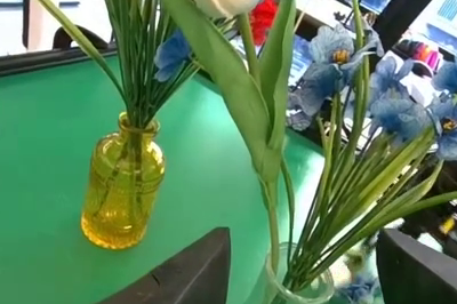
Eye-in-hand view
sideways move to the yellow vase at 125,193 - Left 12.9 centimeters.
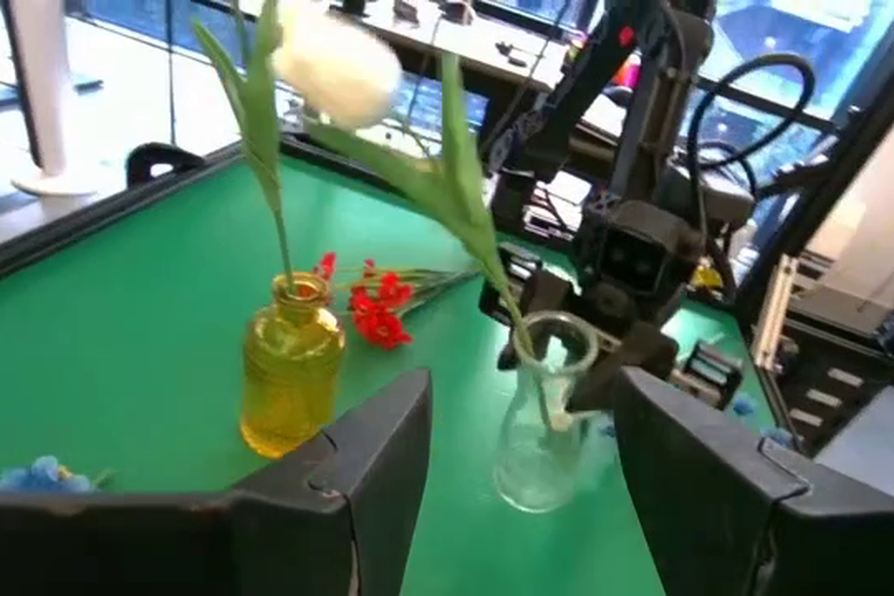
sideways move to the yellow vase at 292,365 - Left 12.8 centimeters.
